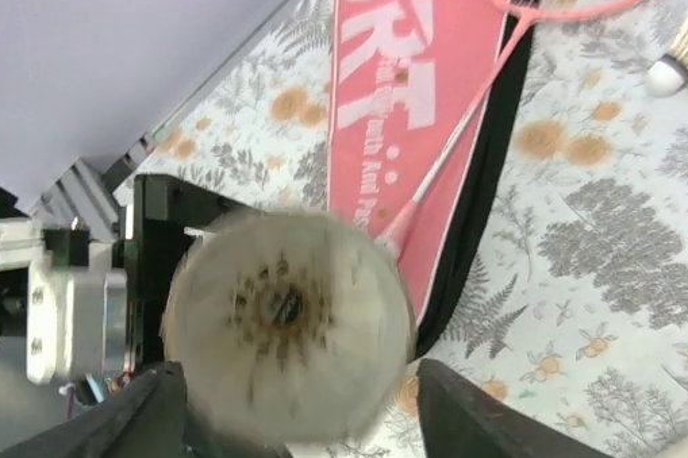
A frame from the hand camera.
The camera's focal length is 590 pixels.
[INFO] the white shuttlecock at x=291, y=320 depth (from camera): 7 inches
